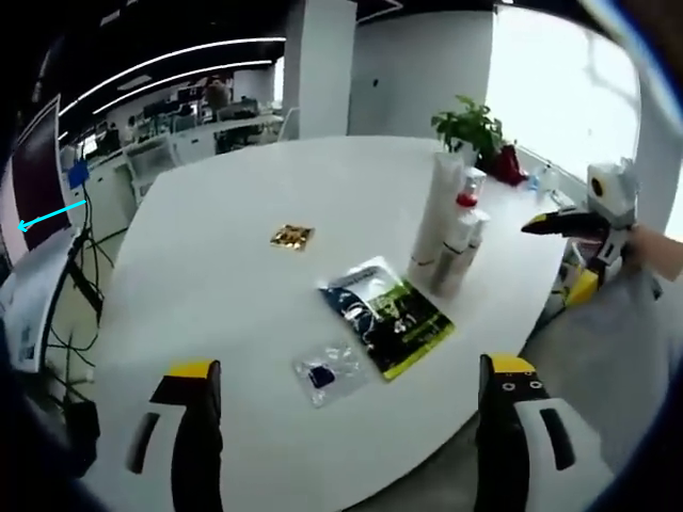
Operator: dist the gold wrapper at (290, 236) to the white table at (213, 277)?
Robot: 15.3cm
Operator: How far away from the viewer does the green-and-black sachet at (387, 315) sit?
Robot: 27.3cm
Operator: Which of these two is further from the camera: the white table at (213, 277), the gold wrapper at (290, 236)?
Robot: the gold wrapper
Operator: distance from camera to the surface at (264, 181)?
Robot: 58.3cm
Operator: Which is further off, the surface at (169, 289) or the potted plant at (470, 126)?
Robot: the potted plant at (470, 126)
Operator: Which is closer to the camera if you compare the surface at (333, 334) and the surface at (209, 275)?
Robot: the surface at (333, 334)
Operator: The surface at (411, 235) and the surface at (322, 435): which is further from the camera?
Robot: the surface at (411, 235)
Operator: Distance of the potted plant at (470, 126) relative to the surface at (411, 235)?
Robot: 76.6cm
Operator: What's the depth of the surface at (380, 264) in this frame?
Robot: 34.8cm
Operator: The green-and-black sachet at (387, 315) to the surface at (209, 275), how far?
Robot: 27.1cm
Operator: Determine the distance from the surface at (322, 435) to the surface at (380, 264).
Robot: 25.5cm
